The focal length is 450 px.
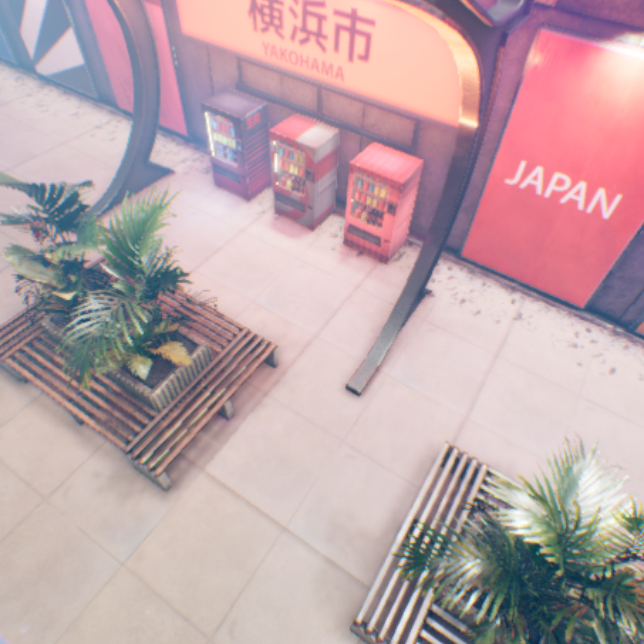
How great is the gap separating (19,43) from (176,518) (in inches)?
597

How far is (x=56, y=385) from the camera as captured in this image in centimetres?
769

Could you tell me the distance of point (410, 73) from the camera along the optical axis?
7.57 m

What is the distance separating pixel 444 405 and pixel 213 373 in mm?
3831

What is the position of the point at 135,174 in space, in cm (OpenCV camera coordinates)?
(-429, -344, 1068)

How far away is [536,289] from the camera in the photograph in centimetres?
907

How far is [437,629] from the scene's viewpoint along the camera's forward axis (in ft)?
16.9

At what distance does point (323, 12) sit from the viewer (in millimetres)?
7746

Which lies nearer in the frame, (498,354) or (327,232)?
(498,354)

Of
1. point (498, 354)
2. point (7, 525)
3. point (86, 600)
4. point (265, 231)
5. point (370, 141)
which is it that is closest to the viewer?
point (86, 600)

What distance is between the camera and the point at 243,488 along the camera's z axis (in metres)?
6.70

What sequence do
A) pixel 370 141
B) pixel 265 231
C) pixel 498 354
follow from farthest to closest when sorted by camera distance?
pixel 265 231 > pixel 370 141 > pixel 498 354

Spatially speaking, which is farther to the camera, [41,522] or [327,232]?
[327,232]

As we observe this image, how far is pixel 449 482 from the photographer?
20.3ft

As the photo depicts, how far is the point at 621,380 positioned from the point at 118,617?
8.65 metres

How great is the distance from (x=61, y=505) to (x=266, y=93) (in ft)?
28.3

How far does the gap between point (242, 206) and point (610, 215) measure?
24.9ft

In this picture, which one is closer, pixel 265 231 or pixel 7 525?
pixel 7 525

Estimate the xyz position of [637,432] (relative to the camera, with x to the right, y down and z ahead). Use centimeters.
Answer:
(528, 184, 740)

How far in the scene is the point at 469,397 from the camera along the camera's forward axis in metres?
7.75

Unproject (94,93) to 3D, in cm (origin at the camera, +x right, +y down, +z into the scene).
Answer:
(-647, -656, 1321)

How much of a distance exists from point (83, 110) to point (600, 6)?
1321 centimetres

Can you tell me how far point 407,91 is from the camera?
25.6 ft
